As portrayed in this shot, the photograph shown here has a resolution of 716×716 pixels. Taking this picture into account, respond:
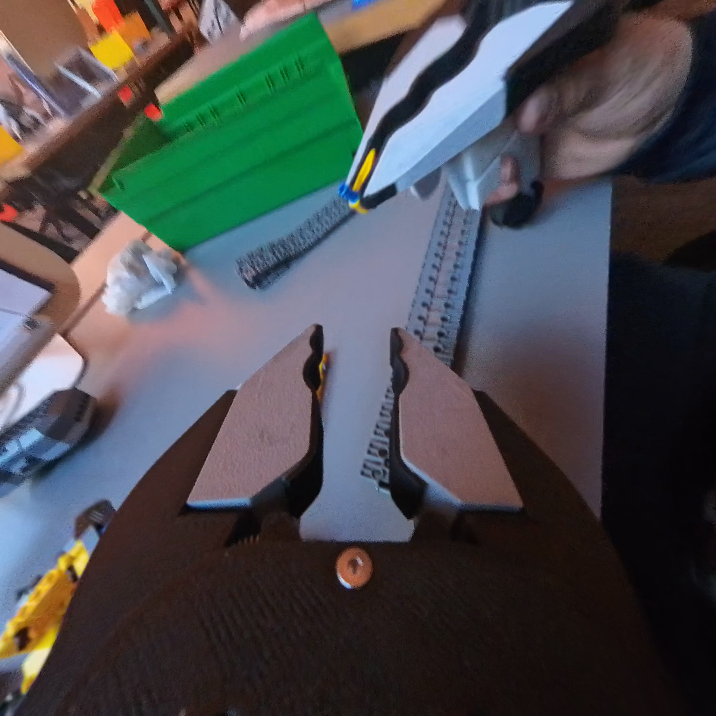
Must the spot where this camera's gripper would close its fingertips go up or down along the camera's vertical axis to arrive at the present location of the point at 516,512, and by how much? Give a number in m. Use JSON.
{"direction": "down", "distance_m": 0.047}

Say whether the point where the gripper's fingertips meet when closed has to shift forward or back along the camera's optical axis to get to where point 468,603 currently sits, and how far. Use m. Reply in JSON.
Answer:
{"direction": "back", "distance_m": 0.107}

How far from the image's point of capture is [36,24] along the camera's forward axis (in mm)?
1197

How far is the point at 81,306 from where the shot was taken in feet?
1.441

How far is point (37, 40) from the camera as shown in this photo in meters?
1.212

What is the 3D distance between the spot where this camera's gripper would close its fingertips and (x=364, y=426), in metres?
0.075

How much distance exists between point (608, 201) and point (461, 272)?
0.115 metres

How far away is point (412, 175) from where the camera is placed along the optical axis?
125 mm

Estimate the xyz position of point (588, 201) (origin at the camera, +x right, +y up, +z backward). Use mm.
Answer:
(171, 116, -223)

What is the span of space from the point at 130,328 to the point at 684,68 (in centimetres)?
49.7

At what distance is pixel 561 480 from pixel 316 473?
5.7cm

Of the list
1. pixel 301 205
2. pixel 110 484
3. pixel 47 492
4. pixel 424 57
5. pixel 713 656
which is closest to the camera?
pixel 424 57

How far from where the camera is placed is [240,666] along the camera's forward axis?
4.0 cm

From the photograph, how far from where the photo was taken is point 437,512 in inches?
2.57

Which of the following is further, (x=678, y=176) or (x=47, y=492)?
(x=47, y=492)

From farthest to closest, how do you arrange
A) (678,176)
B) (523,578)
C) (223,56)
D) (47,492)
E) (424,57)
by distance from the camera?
(223,56) > (47,492) > (678,176) > (424,57) > (523,578)

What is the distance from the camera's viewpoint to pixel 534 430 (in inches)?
6.40

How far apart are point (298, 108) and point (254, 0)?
70.2 centimetres

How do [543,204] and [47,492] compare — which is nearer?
[543,204]

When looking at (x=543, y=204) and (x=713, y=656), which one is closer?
(x=713, y=656)

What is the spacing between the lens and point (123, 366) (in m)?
0.327

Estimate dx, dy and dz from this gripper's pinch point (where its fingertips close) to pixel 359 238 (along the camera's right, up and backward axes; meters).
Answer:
(0.002, 0.102, -0.142)

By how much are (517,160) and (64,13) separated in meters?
2.184

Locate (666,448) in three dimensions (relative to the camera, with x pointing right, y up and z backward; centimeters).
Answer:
(21.5, -6.3, -20.9)

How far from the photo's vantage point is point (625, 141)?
0.573 ft

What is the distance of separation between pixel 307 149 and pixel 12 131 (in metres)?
2.261

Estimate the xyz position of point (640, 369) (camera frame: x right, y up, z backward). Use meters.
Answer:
(0.220, -0.009, -0.234)
